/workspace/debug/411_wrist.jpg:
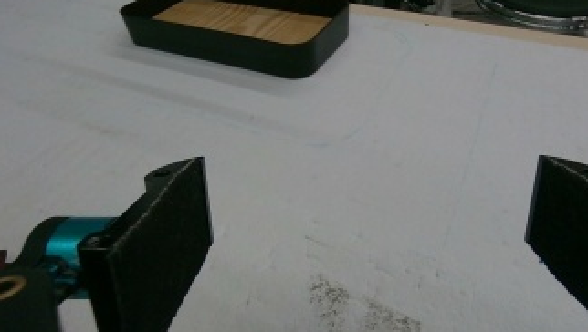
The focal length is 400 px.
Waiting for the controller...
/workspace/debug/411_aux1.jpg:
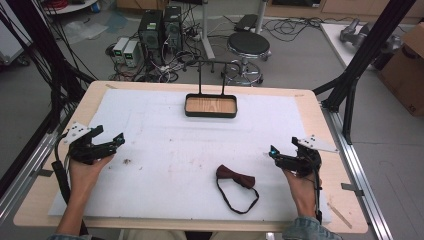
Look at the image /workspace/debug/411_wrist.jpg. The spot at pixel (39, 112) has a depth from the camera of 313 millimetres.
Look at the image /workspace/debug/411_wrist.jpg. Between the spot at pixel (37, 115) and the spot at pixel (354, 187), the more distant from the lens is the spot at pixel (37, 115).
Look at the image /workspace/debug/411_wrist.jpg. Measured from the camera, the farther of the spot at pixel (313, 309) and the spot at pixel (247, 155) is the spot at pixel (247, 155).
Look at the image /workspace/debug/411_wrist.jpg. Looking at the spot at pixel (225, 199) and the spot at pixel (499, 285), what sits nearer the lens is the spot at pixel (499, 285).
